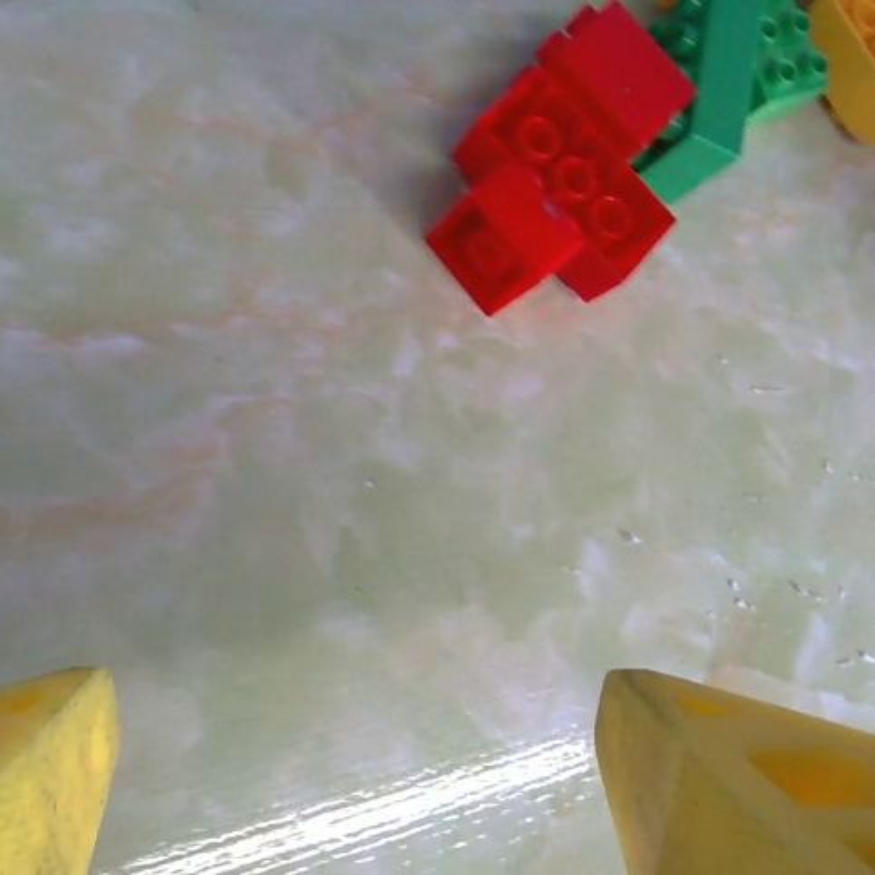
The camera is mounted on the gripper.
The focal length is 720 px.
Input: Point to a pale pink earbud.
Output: not visible
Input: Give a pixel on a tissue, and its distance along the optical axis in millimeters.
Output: tissue not found
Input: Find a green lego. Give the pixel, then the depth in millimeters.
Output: [731, 82], 223 mm
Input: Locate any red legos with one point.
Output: [566, 164]
